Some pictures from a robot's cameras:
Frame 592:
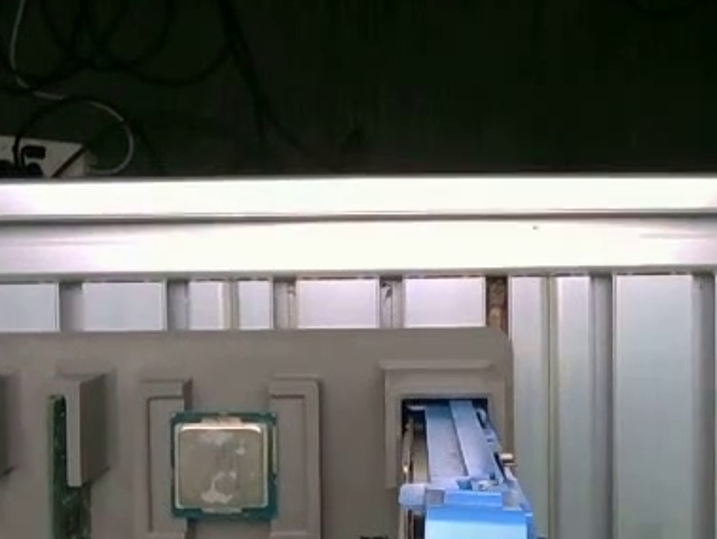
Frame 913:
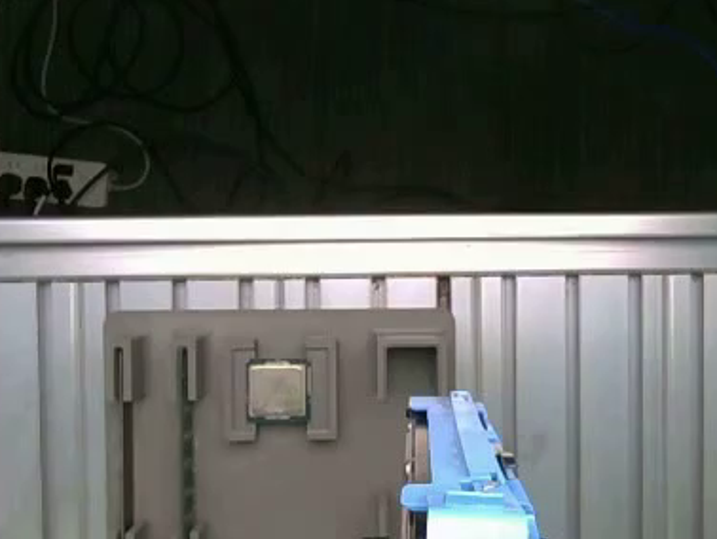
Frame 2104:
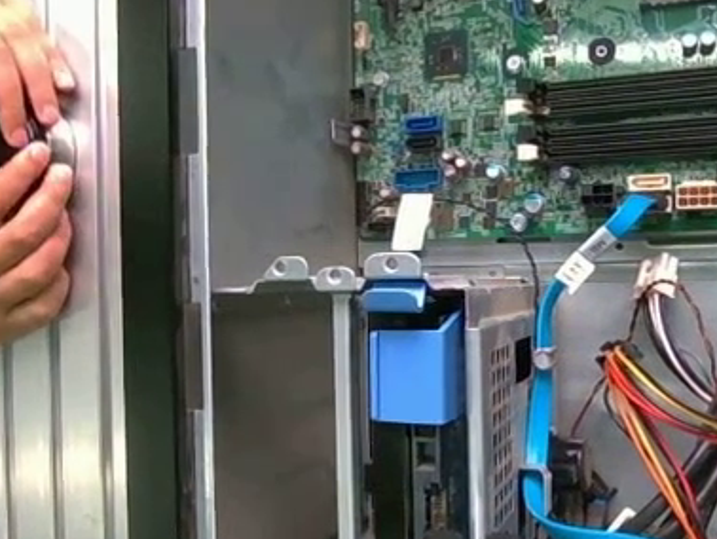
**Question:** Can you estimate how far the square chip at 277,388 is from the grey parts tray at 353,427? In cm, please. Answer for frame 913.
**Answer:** 5.1 centimetres.

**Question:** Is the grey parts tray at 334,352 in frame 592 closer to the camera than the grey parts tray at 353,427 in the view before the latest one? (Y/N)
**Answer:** Y.

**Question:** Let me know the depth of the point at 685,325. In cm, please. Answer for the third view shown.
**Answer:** 31.8 centimetres.

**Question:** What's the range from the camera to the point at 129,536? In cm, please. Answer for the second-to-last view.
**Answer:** 43.2 centimetres.

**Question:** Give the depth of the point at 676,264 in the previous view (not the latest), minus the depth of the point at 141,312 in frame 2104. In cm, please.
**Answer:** 21.7 centimetres.

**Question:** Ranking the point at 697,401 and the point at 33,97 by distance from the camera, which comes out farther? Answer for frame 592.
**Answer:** The point at 33,97.

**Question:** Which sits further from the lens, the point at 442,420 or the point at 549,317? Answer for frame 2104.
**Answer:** The point at 549,317.

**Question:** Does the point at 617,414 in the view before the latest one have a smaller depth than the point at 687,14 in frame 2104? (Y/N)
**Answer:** N.

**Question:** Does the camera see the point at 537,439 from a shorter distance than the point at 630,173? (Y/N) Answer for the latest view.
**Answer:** Y.

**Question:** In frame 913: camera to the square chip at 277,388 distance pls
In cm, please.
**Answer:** 43.7 centimetres.

